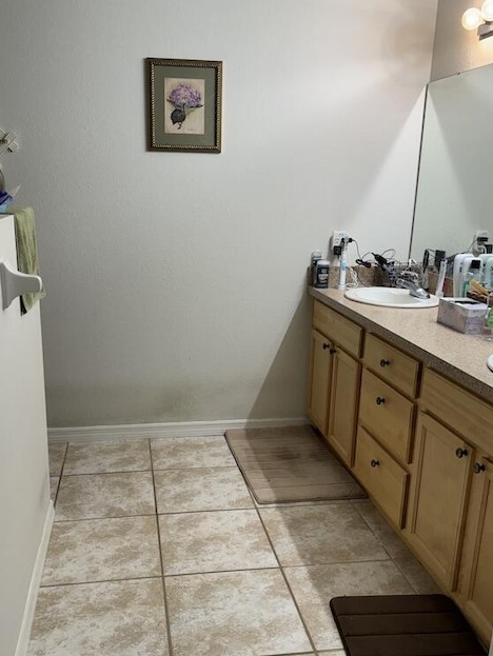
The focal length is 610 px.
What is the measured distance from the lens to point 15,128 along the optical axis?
2.95 m

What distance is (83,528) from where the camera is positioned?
2442mm

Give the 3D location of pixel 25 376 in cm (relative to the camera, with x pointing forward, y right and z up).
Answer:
(195, -71, -16)

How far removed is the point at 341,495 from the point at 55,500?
4.24 ft

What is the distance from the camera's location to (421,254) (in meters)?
3.34

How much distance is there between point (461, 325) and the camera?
7.76ft

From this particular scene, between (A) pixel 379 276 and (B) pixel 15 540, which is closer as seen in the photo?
(B) pixel 15 540

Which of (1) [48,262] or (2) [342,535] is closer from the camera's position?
(2) [342,535]

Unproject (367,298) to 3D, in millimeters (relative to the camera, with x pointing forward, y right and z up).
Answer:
(3024, 586, 140)

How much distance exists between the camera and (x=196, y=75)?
307 cm

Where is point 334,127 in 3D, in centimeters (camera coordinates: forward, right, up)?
(325, 45, 103)

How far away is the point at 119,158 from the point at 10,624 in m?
2.21

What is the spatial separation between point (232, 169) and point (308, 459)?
1.54 meters

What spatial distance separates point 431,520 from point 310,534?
552 mm

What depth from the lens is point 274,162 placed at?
3230 millimetres

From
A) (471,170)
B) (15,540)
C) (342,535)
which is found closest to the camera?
(15,540)

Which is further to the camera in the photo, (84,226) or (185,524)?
(84,226)

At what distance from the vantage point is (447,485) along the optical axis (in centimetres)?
198

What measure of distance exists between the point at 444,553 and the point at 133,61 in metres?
2.54

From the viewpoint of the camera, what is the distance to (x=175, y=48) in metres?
3.03

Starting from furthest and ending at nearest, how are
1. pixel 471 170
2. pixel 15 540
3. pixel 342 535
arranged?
pixel 471 170 > pixel 342 535 > pixel 15 540

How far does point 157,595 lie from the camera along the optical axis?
2042 millimetres

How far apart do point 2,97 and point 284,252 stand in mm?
1568
